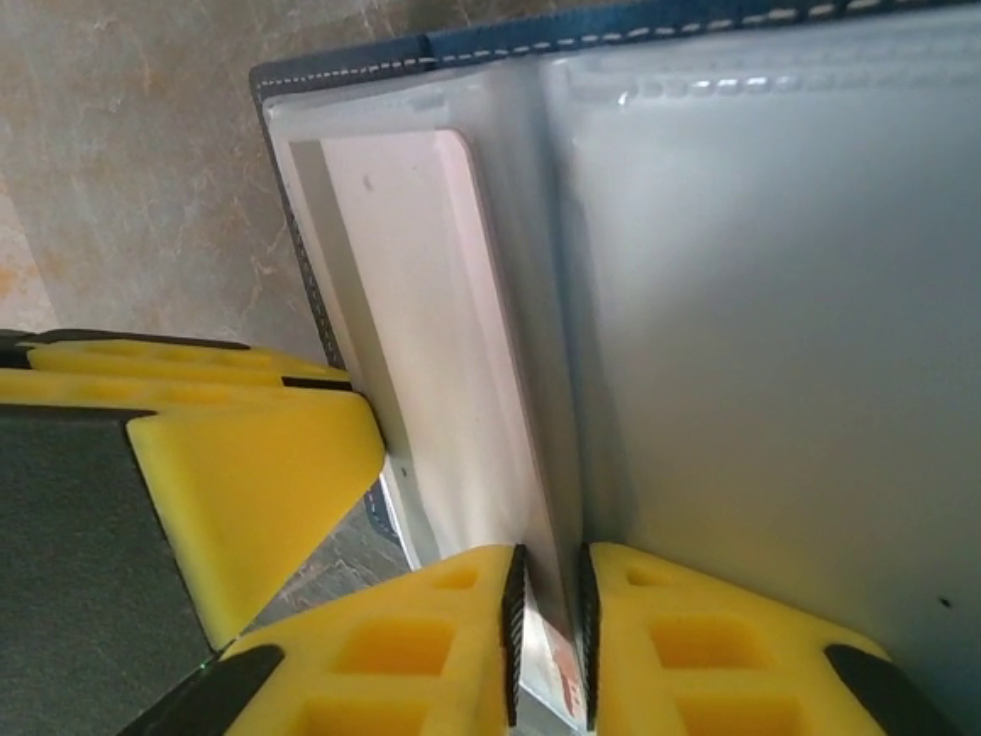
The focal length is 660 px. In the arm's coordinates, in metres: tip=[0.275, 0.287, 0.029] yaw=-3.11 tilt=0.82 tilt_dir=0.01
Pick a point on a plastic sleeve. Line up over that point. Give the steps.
Plastic sleeve: at (492, 399)
Going straight down, the gripper lands at: (551, 572)
Offset right in the image ≈ -0.007 m
Offset up in the image ≈ 0.026 m
Image right, in the arm's axes = (cos(yaw), sin(yaw)) = (cos(-3.11), sin(-3.11)) = (-1.000, -0.032)
Image up, in the arm's axes = (-sin(yaw), cos(yaw)) = (0.032, -1.000)
Move = offset right × image right + offset up × image up = -0.007 × (-1.000, -0.032) + 0.026 × (0.032, -1.000) = (0.008, -0.026) m
Goal = tip + move = (0.275, 0.287) + (0.008, -0.026) = (0.283, 0.261) m
Distance to move = √(0.008² + (-0.026)²) = 0.027 m
Lined up before moving (within 0.02 m)? 0.027 ≥ 0.02, so no
